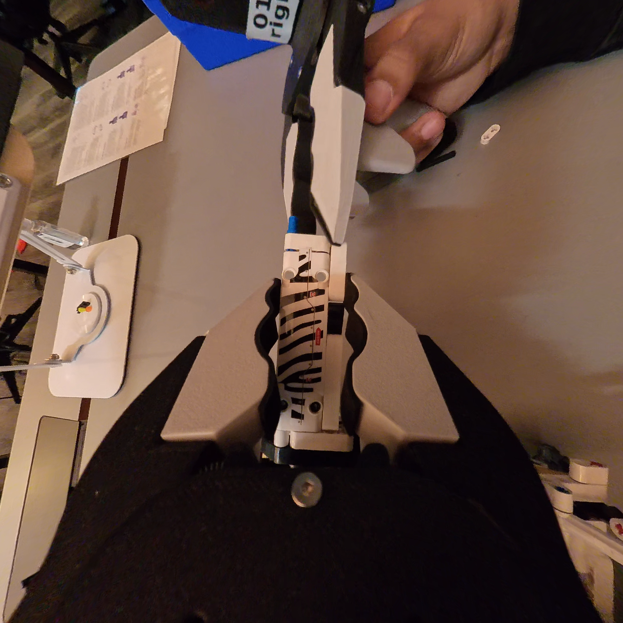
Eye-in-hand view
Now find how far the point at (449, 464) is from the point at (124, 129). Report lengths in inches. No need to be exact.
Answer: It's about 24 inches.
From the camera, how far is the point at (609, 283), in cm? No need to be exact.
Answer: The depth is 17 centimeters.
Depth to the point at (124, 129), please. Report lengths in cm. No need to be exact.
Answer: The depth is 43 centimeters.
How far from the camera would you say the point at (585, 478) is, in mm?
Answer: I'd say 124 millimeters.
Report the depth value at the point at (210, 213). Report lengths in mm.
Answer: It's about 323 millimeters away.
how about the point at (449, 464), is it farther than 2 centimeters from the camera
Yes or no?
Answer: yes
